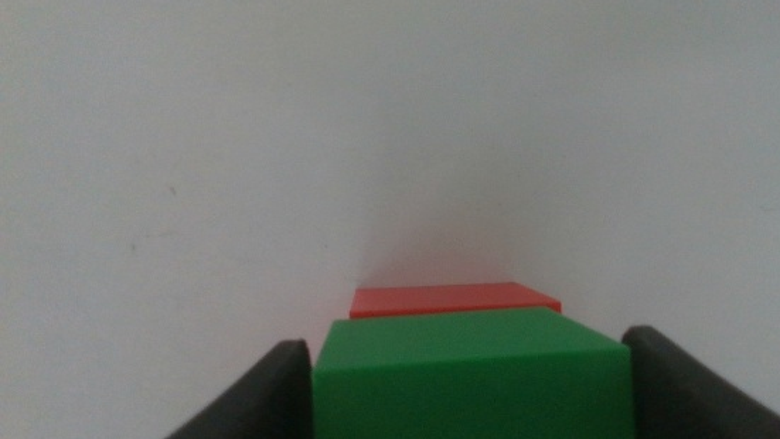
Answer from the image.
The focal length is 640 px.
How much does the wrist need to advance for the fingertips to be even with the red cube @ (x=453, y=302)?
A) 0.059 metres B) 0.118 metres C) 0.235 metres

A) 0.059 metres

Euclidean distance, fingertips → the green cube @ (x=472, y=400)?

0.015 metres

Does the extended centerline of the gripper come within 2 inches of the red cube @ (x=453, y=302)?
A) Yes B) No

A) Yes

